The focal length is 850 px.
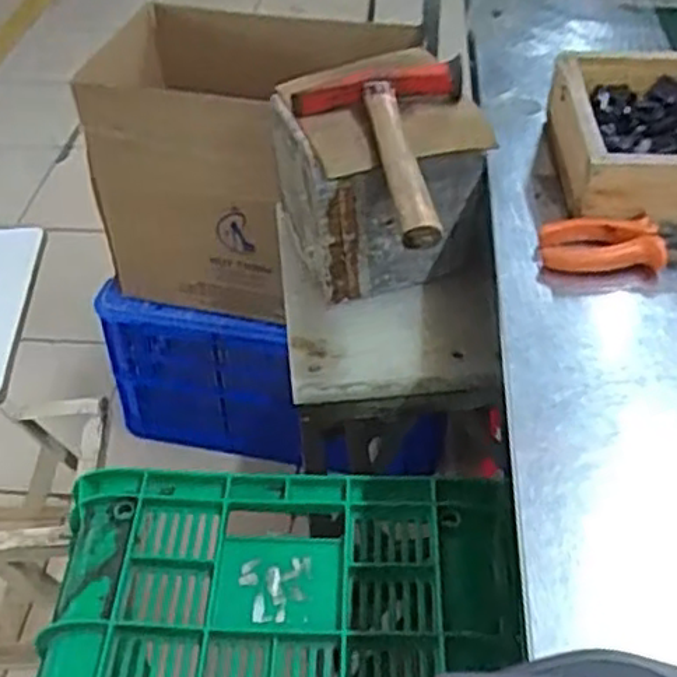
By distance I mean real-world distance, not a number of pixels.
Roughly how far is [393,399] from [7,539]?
0.65 m

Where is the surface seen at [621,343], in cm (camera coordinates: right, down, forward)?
(19.0, 0.4, 57.9)

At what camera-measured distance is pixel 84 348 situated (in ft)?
6.27

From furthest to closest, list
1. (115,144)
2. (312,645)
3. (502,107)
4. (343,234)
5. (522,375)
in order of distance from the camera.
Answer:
(115,144), (502,107), (343,234), (312,645), (522,375)

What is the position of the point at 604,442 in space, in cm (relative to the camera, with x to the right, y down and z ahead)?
(16.0, 6.3, 51.4)

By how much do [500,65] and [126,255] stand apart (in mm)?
760

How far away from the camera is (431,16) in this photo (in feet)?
4.17

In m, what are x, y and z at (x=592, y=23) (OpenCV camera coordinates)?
(0.274, -0.340, 0.948)

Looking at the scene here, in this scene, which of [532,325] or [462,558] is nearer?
[532,325]

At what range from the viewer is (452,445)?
3.809 feet

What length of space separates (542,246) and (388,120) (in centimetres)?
16.9

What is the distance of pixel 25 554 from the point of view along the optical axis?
1120mm

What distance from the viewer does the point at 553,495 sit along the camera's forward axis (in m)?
0.48

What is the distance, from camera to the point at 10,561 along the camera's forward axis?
1.12m

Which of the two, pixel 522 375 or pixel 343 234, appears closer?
pixel 522 375

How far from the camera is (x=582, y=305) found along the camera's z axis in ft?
2.03

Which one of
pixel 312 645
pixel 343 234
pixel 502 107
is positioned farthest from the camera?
pixel 502 107

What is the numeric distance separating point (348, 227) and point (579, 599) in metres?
0.40

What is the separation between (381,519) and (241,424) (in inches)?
31.76

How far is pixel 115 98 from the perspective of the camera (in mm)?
1195

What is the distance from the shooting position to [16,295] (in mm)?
993

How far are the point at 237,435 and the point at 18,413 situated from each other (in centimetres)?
39.5

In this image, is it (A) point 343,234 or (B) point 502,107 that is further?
(B) point 502,107
